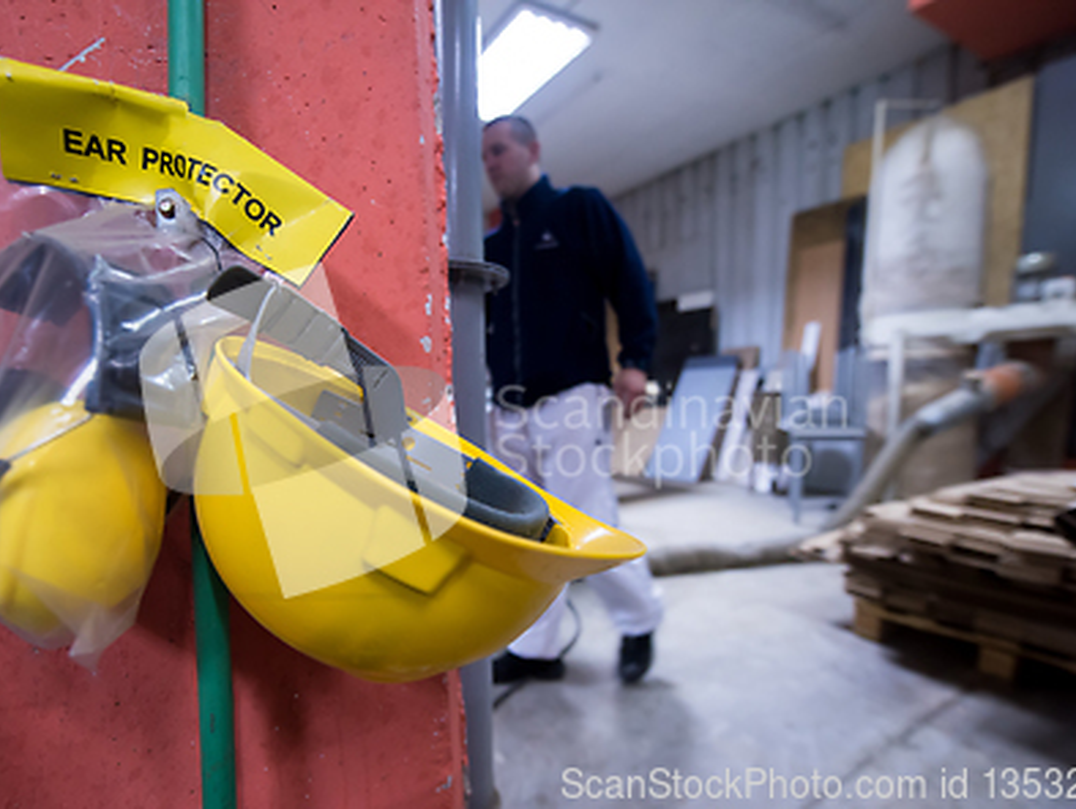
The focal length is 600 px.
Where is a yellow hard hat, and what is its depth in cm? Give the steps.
Location: (370, 515)
Edges: (206, 405), (533, 619)
Span in pixels = √((533 - 206)² + (619 - 405)²) = 391 px
Actual span ≈ 26.0 cm
Distance = focal length · actual span / span in pixels = 600 · 26.0 / 391 = 39.9 cm
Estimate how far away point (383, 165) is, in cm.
57.6
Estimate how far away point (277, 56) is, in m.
0.56
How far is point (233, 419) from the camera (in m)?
0.39
